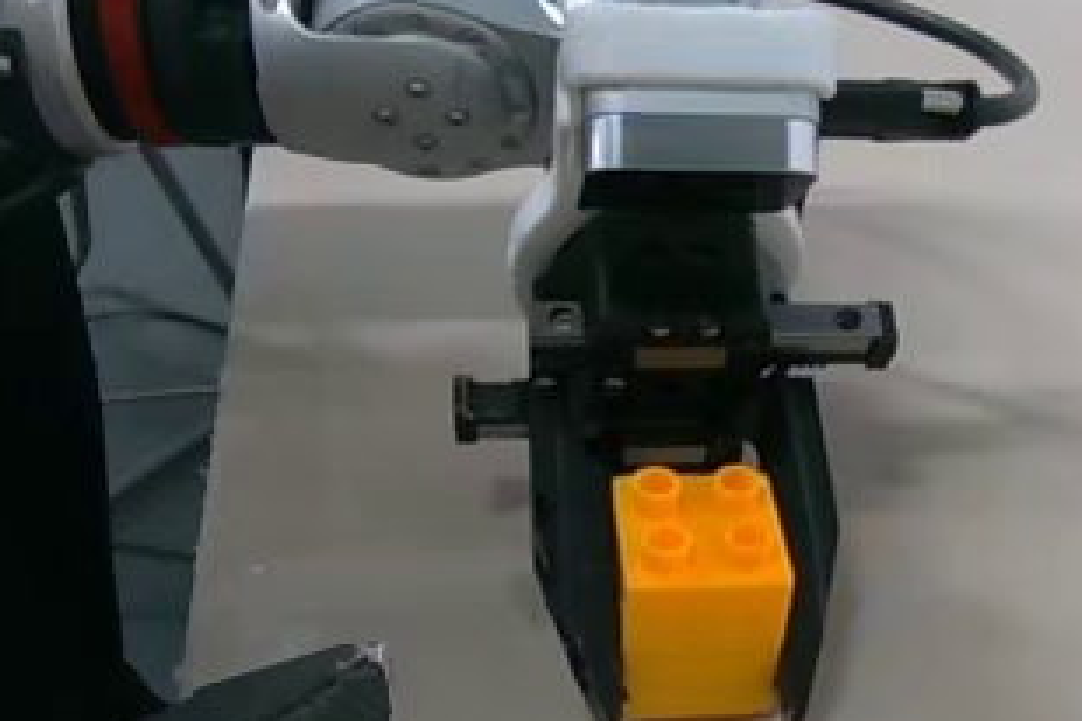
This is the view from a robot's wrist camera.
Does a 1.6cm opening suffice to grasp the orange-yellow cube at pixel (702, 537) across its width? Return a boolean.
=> False
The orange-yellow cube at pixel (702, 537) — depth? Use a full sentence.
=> Looking through the camera, the orange-yellow cube at pixel (702, 537) is about 25.2cm away.
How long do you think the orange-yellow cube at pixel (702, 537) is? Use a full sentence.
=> The estimate for the length of the orange-yellow cube at pixel (702, 537) is 4.6cm.
